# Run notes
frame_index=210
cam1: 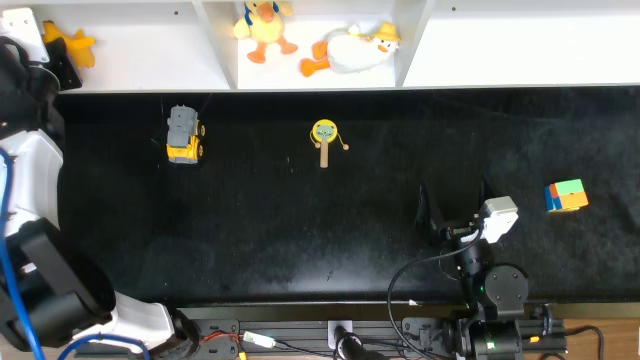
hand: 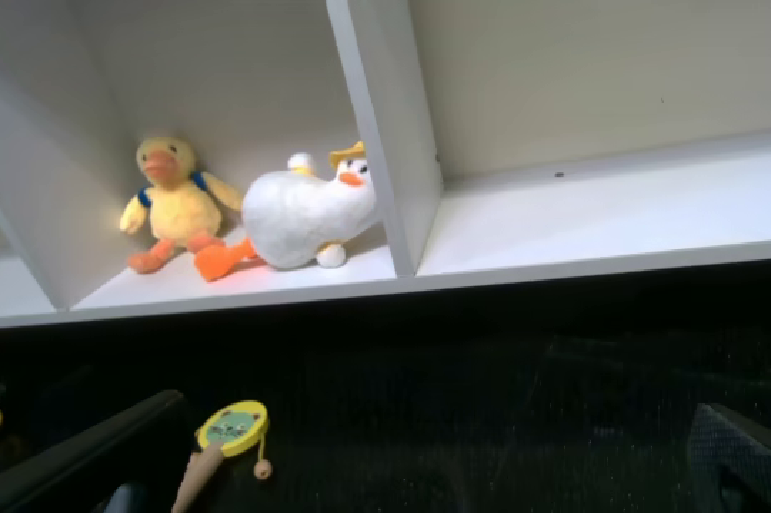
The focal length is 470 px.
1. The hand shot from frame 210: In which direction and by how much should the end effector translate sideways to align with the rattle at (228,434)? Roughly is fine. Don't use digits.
Left by six inches.
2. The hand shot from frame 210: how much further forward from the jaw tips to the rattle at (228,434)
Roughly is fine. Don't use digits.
Five inches.
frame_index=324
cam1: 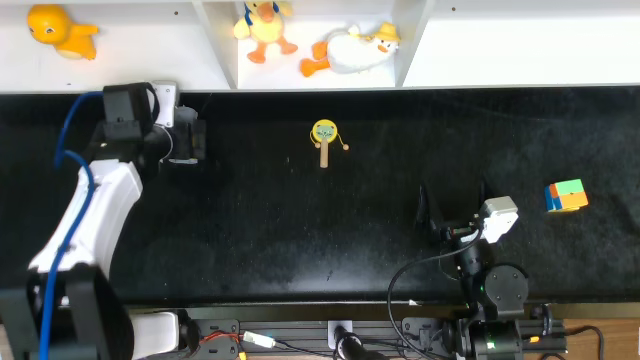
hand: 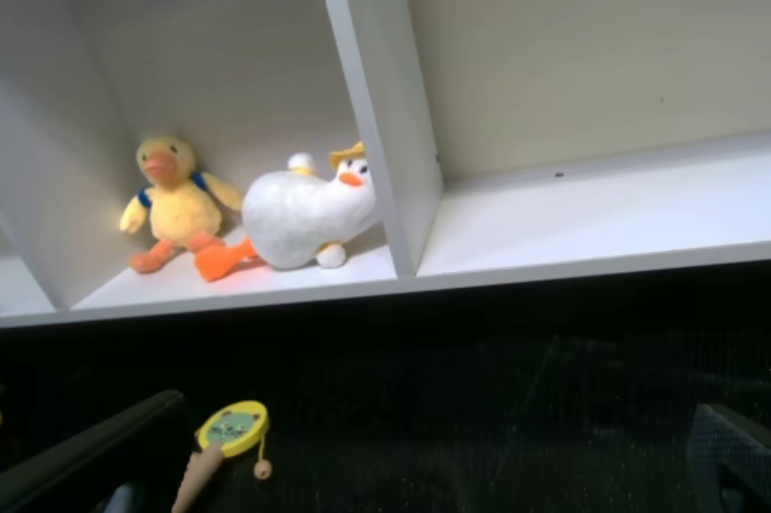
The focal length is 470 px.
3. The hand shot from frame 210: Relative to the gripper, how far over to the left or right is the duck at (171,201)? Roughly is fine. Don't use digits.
Left by ten inches.
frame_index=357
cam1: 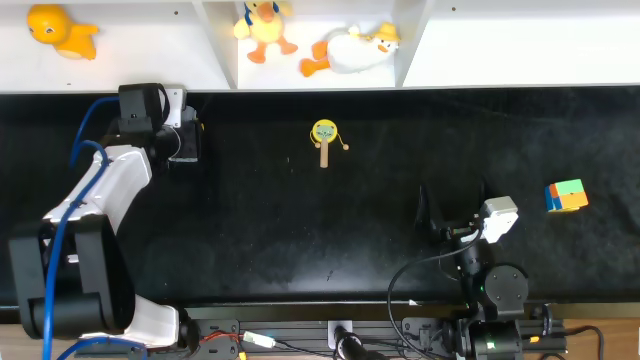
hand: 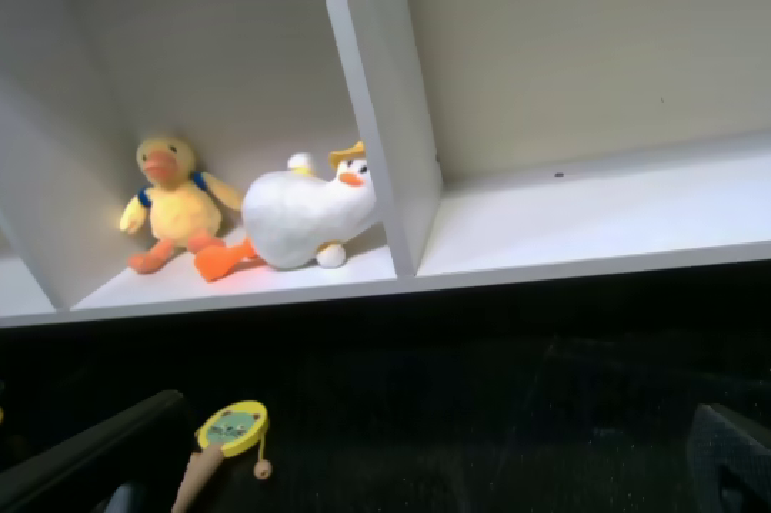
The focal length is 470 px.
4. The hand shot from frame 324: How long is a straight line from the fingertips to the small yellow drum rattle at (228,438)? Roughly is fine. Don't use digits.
Eleven inches.
